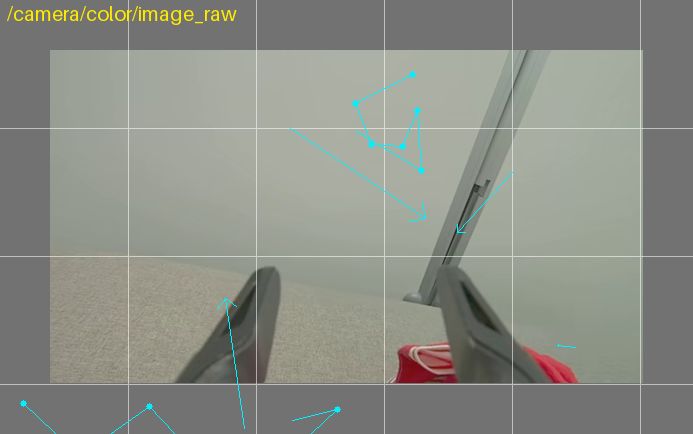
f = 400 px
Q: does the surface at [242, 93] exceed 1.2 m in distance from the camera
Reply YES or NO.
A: NO
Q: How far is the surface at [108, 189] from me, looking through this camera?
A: roughly 0.686 m
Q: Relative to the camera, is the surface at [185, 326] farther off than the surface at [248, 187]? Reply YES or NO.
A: NO
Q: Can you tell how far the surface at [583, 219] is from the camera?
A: roughly 0.786 m
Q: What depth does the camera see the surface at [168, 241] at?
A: roughly 0.729 m
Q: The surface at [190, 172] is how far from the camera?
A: roughly 0.689 m
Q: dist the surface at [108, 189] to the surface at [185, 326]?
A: roughly 0.448 m
